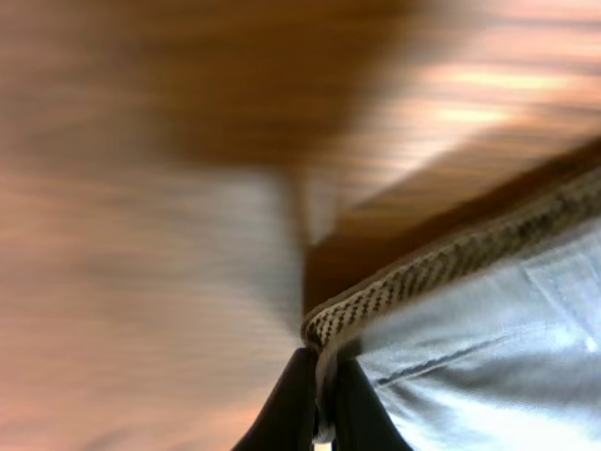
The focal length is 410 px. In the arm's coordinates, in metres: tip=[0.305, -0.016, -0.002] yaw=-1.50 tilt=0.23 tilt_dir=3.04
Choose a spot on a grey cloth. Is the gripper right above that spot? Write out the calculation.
Grey cloth: pixel (557, 355)
Where the gripper would land: (325, 332)
Error right in the picture: about 0.062 m
Error up in the picture: about -0.008 m
Picture right, in the arm's axes = (cos(yaw), sin(yaw)) = (cos(-1.50), sin(-1.50)) = (0.071, -0.997)
Picture up, in the arm's axes = (-sin(yaw), cos(yaw)) = (0.997, 0.071)
Move = error right * picture right + error up * picture up = 0.062 * (0.071, -0.997) + (-0.008) * (0.997, 0.071) = (-0.004, -0.062) m
New position = tip + move = (0.305, -0.016) + (-0.004, -0.062) = (0.301, -0.078) m
Length of the move = sqrt((-0.004)^2 + (-0.062)^2) = 0.062 m
Lined up (within 0.02 m)? 0.062 >= 0.02, so no
